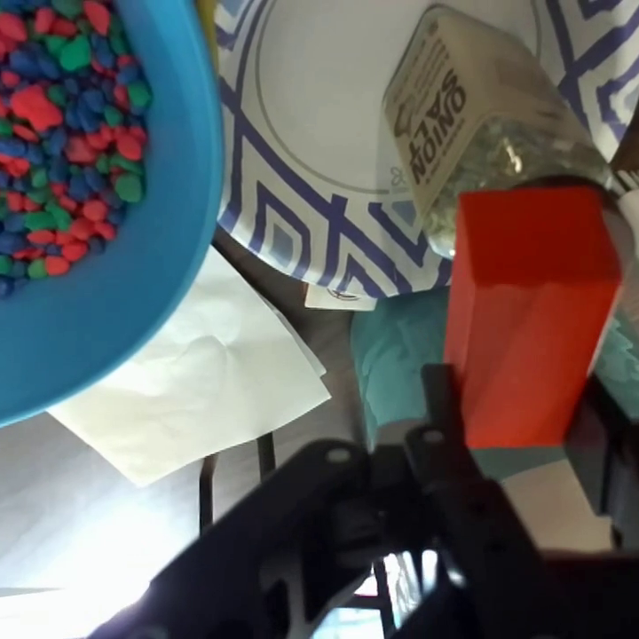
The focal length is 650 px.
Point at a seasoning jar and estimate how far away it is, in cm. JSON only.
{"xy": [487, 133], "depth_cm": 16.8}
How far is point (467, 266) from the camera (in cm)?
13.3
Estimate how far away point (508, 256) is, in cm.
13.1
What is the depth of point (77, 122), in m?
0.17
